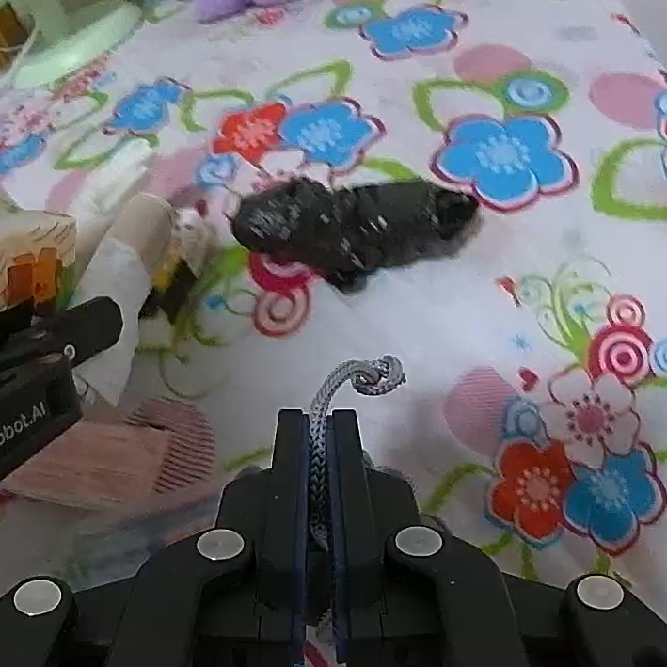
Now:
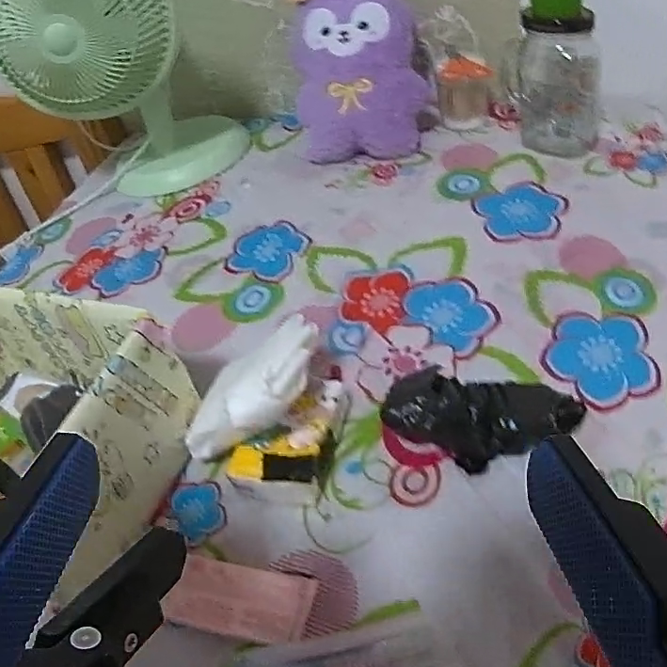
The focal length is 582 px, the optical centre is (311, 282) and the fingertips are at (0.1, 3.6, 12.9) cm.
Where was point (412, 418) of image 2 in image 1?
[265, 228]
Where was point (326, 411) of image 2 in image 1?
[178, 240]
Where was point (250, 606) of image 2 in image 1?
[98, 467]
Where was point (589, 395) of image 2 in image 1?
[489, 196]
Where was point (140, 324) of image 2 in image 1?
out of view
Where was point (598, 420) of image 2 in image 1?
[501, 222]
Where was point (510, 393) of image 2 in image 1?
[382, 192]
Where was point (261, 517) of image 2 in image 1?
[114, 368]
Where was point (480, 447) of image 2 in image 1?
[351, 257]
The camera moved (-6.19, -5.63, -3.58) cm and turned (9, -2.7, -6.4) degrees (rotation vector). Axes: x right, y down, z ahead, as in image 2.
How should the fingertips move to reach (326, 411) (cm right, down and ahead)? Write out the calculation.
In image 1: (178, 240)
Lens distortion: small
Without the rotation = (178, 240) rotated by (-9, 2.7, 6.4) degrees = (207, 318)
Shift in x = 207 - 326 = -119 px
Pixels from centre = 207 - 311 = -104 px
Depth = (focal length * move right - pixels from centre * move ahead) / shift = (582 * (-6.19) - (-104) * (-3.58)) / (-119) = (-3602.58 - 372.32) / (-119) = -3974.9 / (-119) = 33.4 cm
Right of the camera: about 0.9 cm
Down from the camera: about 7.6 cm
Offset = (right, down, depth) - fingertips = (0.9, 7.6, 33.4) - (0.1, 3.6, 12.9) = (0.8, 4.0, 20.5) cm
Is that point where the fingertips would close? no
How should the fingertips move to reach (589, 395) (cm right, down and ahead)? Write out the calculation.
In image 1: (489, 196)
Lens distortion: too large to triangulate
Depth: about 31.8 cm
Right of the camera: about 16.8 cm
Down from the camera: about 6.9 cm
Offset = (right, down, depth) - fingertips = (16.8, 6.9, 31.8) - (0.1, 3.6, 12.9) = (16.7, 3.3, 18.9) cm
Is that point where the fingertips would close? no
